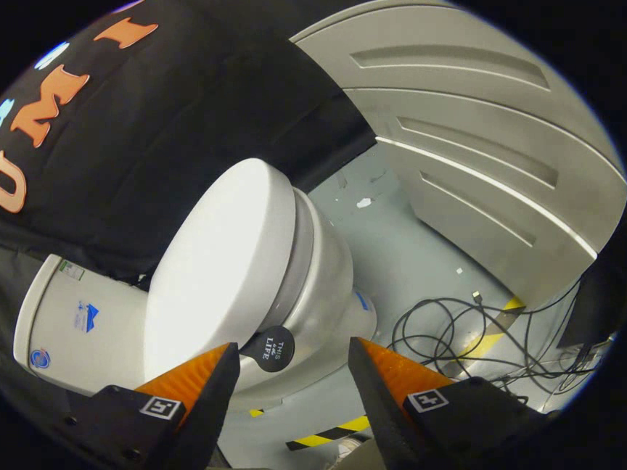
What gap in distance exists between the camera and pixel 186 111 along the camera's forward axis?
62.9 cm

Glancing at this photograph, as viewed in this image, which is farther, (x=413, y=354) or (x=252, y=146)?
(x=252, y=146)

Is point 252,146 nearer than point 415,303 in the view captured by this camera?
No

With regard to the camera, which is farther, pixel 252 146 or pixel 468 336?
pixel 252 146

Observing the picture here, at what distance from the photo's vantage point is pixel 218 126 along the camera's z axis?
0.720 m

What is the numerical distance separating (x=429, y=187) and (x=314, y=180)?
695 millimetres

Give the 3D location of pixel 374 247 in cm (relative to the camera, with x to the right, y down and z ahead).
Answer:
(18.7, 4.2, 70.8)

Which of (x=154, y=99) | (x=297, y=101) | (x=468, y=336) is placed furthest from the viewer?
(x=297, y=101)

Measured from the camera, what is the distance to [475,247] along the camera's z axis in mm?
406

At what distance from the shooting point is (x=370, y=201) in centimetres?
81.4

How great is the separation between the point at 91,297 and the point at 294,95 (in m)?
0.955

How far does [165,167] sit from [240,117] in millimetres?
354

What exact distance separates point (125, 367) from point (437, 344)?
69.3cm

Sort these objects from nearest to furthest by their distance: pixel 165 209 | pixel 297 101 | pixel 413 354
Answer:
pixel 413 354 → pixel 297 101 → pixel 165 209

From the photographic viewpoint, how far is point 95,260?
82.3 cm

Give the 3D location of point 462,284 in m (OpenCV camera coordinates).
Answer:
(0.391, 0.136, 0.517)

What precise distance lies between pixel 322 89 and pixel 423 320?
0.935m

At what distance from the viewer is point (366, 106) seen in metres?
0.325

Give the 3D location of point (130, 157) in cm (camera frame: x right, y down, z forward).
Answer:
(-65.8, -35.0, 63.7)

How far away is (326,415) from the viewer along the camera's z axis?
43.2 cm

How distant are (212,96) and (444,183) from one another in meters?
0.768

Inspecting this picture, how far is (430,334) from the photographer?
1.594ft

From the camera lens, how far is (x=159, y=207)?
32.92 inches
